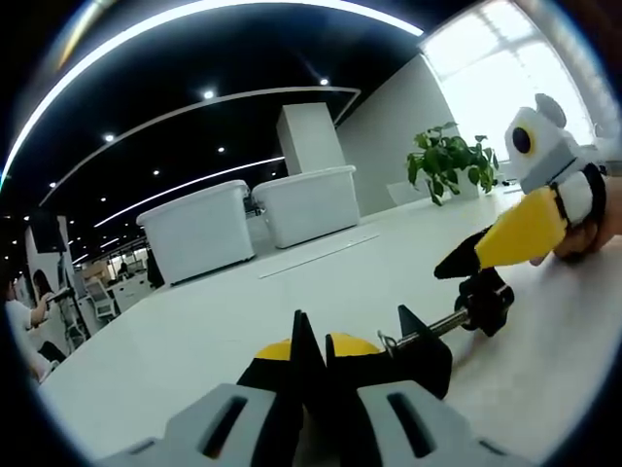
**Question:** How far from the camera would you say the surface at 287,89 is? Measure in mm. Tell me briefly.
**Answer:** The range from the camera to the surface at 287,89 is 2472 millimetres.

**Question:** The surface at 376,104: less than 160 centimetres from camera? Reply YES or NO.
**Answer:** NO

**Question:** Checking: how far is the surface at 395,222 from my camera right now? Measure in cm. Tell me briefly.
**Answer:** From where the picture was taken, the surface at 395,222 is about 63.3 centimetres away.

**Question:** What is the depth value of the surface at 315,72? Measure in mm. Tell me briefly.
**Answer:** Along the camera's viewing axis, the surface at 315,72 is 2376 millimetres out.

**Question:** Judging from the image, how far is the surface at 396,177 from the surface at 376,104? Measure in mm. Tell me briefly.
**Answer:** Straight-line distance, the surface at 396,177 to the surface at 376,104: 1366 millimetres.

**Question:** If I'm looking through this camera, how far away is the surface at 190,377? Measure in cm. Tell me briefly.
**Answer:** Measured from the camera, the surface at 190,377 is 11.5 centimetres away.

